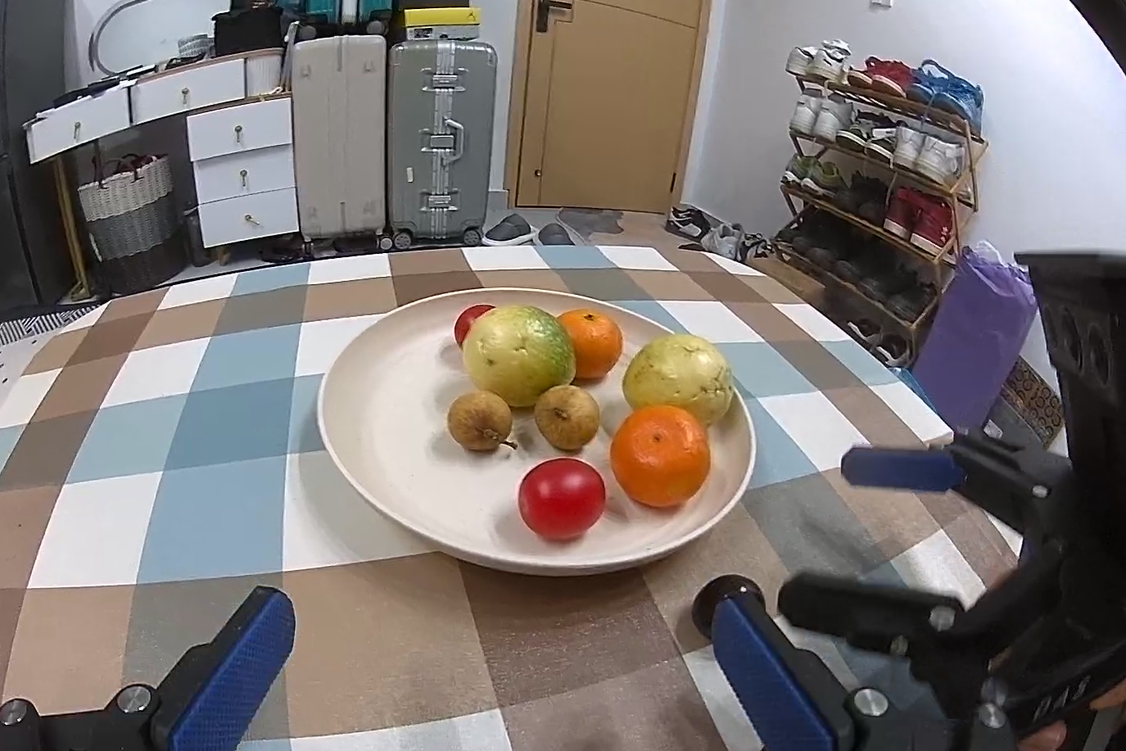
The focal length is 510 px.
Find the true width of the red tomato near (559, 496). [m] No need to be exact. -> 0.03 metres
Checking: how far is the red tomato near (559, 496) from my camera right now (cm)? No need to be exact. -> 17 centimetres
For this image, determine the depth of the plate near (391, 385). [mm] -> 247 millimetres
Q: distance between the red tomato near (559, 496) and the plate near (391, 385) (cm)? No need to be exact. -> 12 centimetres
